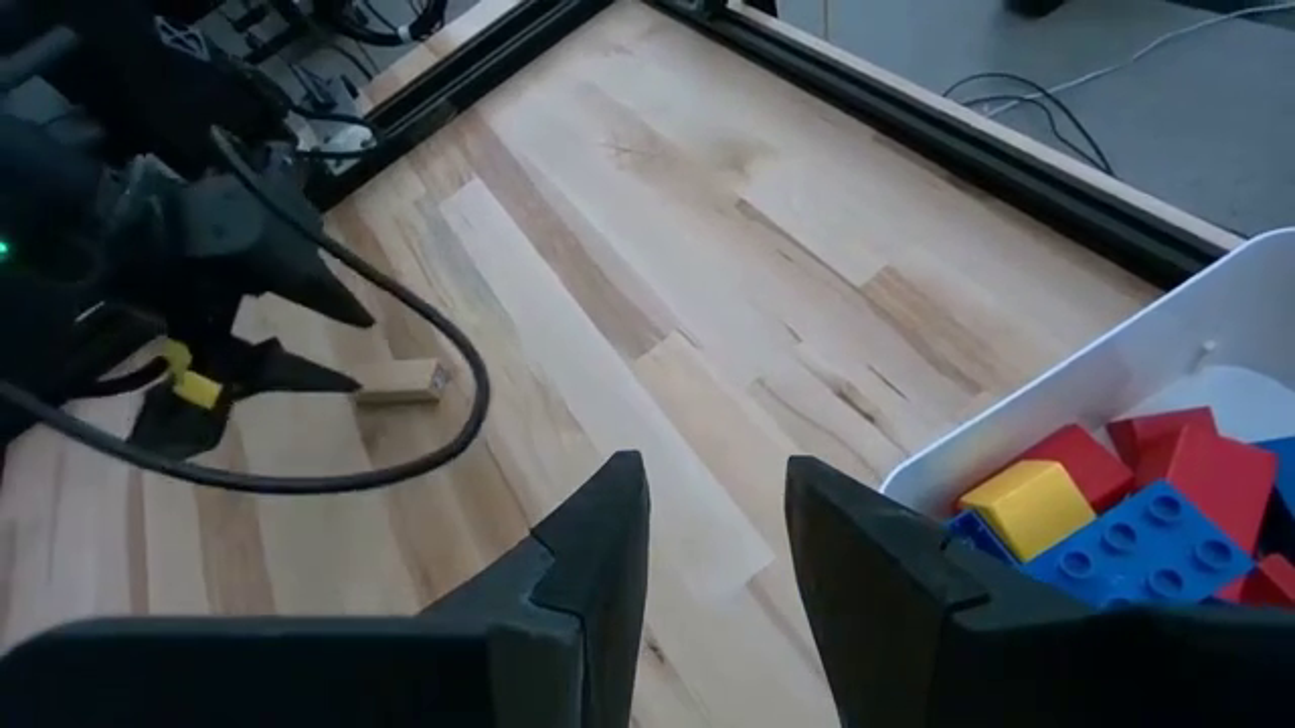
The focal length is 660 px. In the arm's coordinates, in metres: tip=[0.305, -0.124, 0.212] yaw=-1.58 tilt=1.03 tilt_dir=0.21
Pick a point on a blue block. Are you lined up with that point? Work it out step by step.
Blue block: pixel (1148, 555)
Spot straight below the gripper: (854, 700)
Error right in the picture ≈ 0.099 m
Error up in the picture ≈ 0.021 m
Picture right, in the arm's axes = (cos(yaw), sin(yaw)) = (cos(-1.58), sin(-1.58)) = (-0.009, -1.000)
Picture up, in the arm's axes = (-sin(yaw), cos(yaw)) = (1.000, -0.009)
Move = error right × picture right + error up × picture up = 0.099 × (-0.009, -1.000) + 0.021 × (1.000, -0.009) = (0.020, -0.099) m
Goal = tip + move = (0.305, -0.124) + (0.020, -0.099) = (0.325, -0.223) m
Distance to move = √(0.020² + (-0.099)²) = 0.101 m
Lined up (within 0.02 m)? 0.101 ≥ 0.02, so no
